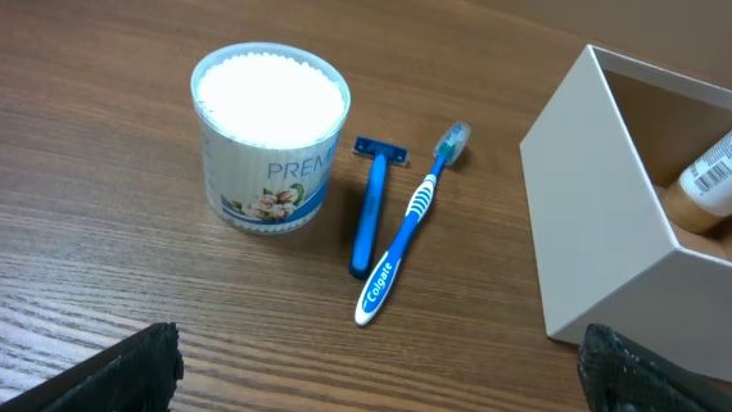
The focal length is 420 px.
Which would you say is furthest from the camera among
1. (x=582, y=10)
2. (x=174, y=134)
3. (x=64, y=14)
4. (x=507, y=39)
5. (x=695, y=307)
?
(x=582, y=10)

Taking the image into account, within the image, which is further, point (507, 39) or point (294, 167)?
point (507, 39)

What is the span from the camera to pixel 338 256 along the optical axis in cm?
25.4

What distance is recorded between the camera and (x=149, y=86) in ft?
1.024

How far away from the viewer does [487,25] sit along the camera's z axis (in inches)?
20.37

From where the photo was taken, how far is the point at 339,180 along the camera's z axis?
0.294 meters

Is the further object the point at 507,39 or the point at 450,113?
the point at 507,39

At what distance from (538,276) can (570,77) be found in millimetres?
148

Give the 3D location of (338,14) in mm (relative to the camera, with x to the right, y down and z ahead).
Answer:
(-30, -207, 446)

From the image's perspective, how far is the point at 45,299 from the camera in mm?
204

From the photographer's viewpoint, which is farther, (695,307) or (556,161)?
(556,161)

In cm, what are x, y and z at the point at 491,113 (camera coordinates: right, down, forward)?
(11.9, -8.8, 39.1)

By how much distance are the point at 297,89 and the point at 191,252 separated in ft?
0.351

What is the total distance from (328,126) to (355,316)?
103 mm

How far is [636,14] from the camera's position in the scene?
54.2cm

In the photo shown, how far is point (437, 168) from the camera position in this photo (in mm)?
309

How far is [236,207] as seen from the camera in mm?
232

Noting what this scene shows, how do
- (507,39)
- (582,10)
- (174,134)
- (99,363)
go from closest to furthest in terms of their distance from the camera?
(99,363)
(174,134)
(507,39)
(582,10)

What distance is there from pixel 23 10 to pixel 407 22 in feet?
1.149

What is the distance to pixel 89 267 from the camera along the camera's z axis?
218 mm

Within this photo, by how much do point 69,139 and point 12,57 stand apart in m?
0.097

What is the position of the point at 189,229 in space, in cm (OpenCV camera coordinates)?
(-10.2, 1.3, 24.4)

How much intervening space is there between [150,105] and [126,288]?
144 mm
